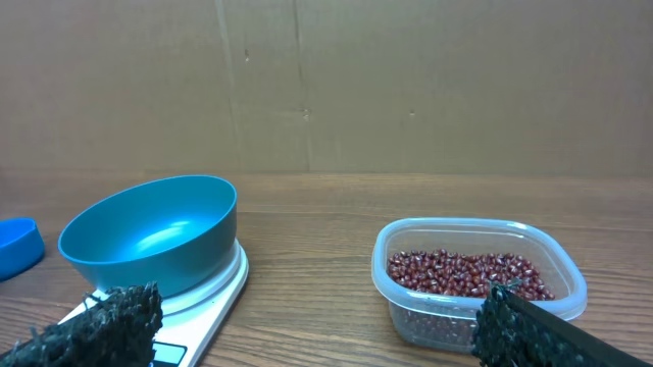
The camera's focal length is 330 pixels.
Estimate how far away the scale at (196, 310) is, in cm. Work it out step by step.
Real size ~ 4.7 cm
Edge pixels: (181, 294), (223, 321)
Size in the image = sqrt((223 - 181)**2 + (321 - 294)**2) = 50 px
Distance from the camera = focal length * real size / size in the image = 330 * 4.7 / 50 = 31.0 cm
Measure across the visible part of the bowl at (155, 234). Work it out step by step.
Real size ~ 16.0 cm
Edge pixels: (60, 236), (235, 236)
Size in the image = 235 - 60 = 175 px
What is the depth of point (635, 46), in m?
0.464
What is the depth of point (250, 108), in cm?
62.6
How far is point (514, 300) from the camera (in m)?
0.083
